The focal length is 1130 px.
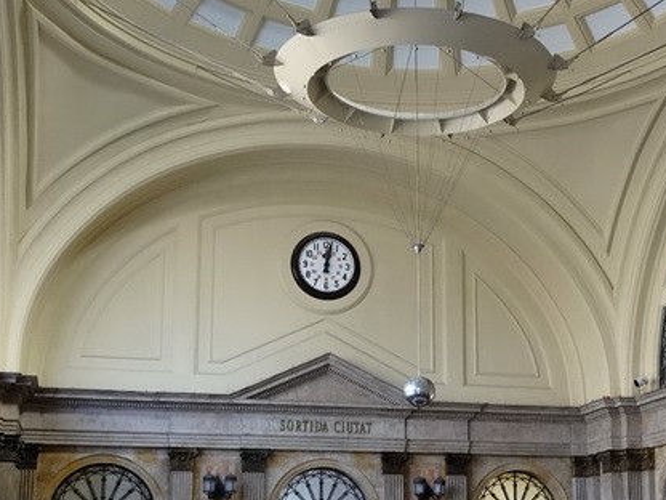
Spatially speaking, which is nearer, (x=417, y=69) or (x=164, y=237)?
(x=417, y=69)

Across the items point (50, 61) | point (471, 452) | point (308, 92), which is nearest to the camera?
point (308, 92)

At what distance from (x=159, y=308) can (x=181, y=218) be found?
6.31 feet

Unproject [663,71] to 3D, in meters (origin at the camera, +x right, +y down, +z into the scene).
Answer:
(5.91, -3.19, 20.20)

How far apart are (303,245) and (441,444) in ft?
17.0

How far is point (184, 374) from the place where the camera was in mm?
23660

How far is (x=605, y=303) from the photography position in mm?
23378

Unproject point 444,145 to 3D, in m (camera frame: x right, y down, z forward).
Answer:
(2.21, -2.03, 22.54)

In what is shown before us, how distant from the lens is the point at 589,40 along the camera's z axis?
2029 cm

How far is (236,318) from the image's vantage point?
2420cm

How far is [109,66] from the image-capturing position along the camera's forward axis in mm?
20227

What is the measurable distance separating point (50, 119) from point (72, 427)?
6.08 m

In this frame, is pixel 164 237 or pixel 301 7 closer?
pixel 301 7

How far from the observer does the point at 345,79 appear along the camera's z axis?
20.7m

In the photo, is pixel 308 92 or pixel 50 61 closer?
pixel 308 92

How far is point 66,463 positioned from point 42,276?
3.78m

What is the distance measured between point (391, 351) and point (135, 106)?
24.2 feet

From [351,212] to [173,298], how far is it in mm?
4214

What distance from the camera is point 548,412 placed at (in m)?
24.4

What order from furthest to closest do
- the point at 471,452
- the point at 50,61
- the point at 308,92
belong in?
the point at 471,452
the point at 50,61
the point at 308,92

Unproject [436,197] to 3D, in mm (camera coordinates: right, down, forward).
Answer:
(2211, -1086, 24264)

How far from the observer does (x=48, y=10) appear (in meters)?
18.6

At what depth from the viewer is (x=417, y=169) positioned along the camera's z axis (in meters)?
23.4
